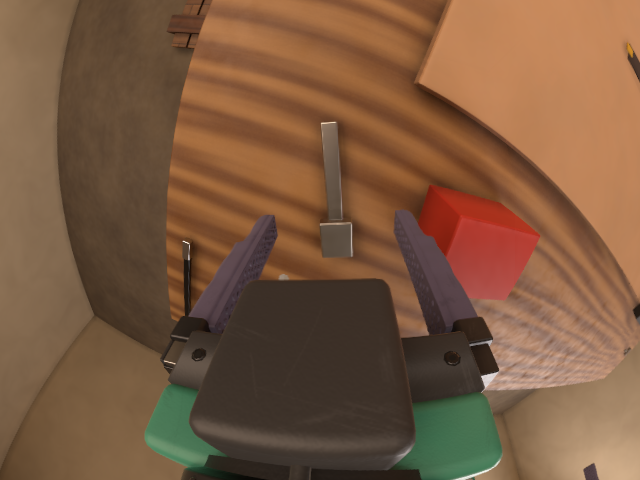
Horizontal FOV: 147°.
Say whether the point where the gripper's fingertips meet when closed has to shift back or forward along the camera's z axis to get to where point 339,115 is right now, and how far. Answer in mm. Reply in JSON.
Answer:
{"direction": "forward", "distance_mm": 43}

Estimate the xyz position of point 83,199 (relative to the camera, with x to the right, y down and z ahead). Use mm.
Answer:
(-1553, -266, 1094)

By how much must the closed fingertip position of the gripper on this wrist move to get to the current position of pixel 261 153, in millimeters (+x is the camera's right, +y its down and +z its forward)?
(-69, -75, 66)

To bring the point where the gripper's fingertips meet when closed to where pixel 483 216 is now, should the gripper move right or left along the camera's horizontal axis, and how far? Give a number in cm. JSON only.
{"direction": "right", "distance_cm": 12.6}

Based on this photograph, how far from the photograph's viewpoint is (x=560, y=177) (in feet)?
0.625

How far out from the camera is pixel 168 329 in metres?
1.613

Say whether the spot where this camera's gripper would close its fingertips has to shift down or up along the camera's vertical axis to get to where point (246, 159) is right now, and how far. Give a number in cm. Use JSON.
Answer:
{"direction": "up", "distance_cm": 7.1}

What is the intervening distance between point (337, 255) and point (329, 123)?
13.7 cm

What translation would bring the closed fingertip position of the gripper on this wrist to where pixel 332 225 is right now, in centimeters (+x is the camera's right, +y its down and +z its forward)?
(0.3, -0.3, 8.4)

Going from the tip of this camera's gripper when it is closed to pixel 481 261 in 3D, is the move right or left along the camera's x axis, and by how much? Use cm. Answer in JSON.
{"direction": "right", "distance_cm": 13.0}

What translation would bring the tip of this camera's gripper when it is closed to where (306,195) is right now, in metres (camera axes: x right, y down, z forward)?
(-0.024, -0.034, 0.086)

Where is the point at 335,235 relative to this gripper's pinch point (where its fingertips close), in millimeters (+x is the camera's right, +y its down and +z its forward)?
(6, 7, 89)

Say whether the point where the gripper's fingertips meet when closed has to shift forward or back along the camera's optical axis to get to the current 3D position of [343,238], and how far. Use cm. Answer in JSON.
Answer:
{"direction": "forward", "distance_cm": 9.0}

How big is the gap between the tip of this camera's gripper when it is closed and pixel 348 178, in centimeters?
9.0

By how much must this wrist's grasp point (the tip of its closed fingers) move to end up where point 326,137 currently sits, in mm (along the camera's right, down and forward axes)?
(-4, -82, 47)

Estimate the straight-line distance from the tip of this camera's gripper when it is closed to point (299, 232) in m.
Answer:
0.113

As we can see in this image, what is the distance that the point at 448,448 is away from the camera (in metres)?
0.032

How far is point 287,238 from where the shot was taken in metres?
0.281
